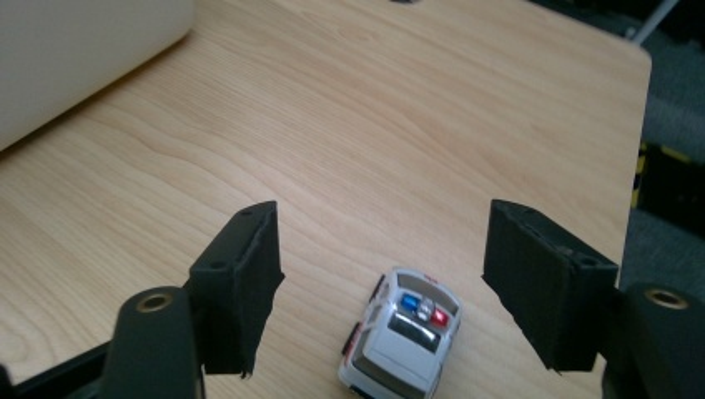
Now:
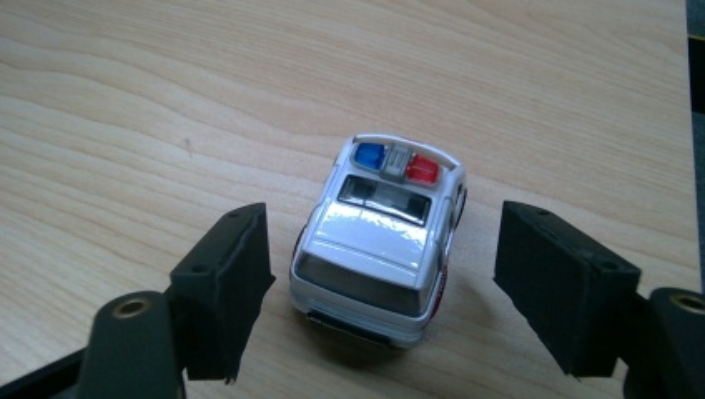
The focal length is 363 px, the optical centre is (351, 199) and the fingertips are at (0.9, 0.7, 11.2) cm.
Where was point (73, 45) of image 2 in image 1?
[195, 138]
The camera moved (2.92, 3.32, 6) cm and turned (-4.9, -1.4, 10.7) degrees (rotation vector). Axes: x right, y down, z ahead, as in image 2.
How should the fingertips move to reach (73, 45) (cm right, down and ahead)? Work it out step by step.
Match in image 1: (195, 138)
Lens distortion: small
Without the rotation = (195, 138) rotated by (4.9, 1.4, -10.7) degrees = (192, 136)
Disparity in x = 192 - 73 = 119 px
Pixels from centre = 192 - 351 = -159 px
Depth = (focal length · move right - pixels from centre · move ahead) / disparity = (363 · 2.92 - (-159) · 6) / 119 = (1059.96 - (-954)) / 119 = 2013.96 / 119 = 16.9 cm
Right of the camera ≈ -13.1 cm
Down from the camera ≈ -7.3 cm
Offset = (right, down, depth) - fingertips = (-13.1, -7.3, 16.9) - (0.9, 0.7, 11.2) = (-14.0, -8.0, 5.7) cm
Would the fingertips close on that exact spot? no
